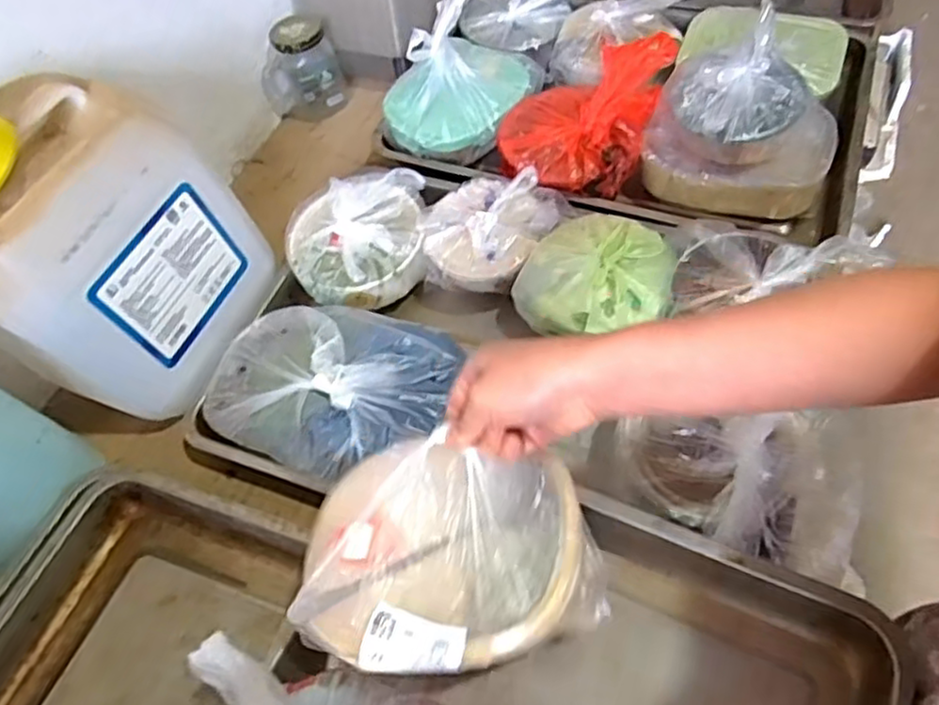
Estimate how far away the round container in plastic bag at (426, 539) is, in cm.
43.1
